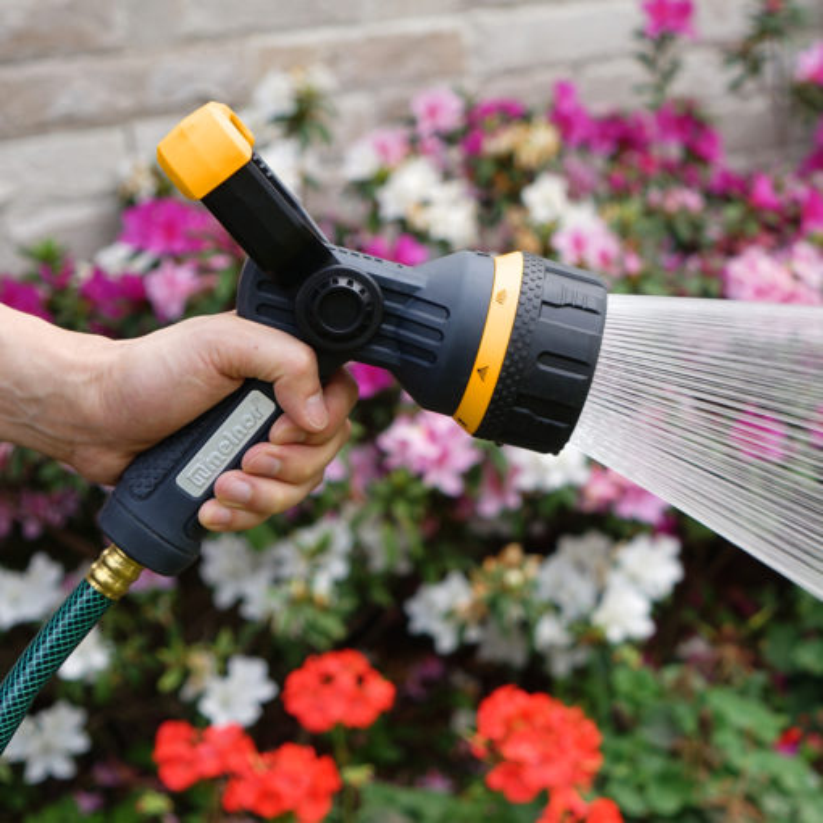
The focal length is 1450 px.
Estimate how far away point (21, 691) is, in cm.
54.5
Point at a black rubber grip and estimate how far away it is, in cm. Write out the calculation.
Location: (184, 480)
Edge pixels: (125, 551), (265, 383)
Size in the image = sqrt((265 - 125)^2 + (551 - 383)^2) = 219 px
Real size ≈ 8.6 cm
Depth = focal length * real size / size in the image = 1450 * 8.6 / 219 = 56.9 cm
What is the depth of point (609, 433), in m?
0.569
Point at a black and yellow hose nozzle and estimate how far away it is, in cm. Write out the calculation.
Location: (367, 317)
Edge pixels: (129, 467), (604, 307)
Size in the image = sqrt((604 - 129)^2 + (467 - 307)^2) = 501 px
Real size ≈ 18.8 cm
Depth = focal length * real size / size in the image = 1450 * 18.8 / 501 = 54.4 cm
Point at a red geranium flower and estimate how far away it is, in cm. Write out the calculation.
Location: (538, 749)
Edge pixels: (483, 701), (584, 802)
Size in the image = sqrt((584 - 483)^2 + (802 - 701)^2) = 143 px
Real size ≈ 7.2 cm
Depth = focal length * real size / size in the image = 1450 * 7.2 / 143 = 73.0 cm
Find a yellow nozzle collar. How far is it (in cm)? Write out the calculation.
Location: (492, 341)
Edge pixels: (468, 431), (517, 252)
Size in the image = sqrt((517 - 468)^2 + (431 - 252)^2) = 186 px
Real size ≈ 6.9 cm
Depth = focal length * real size / size in the image = 1450 * 6.9 / 186 = 53.8 cm
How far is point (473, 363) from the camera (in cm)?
53.9
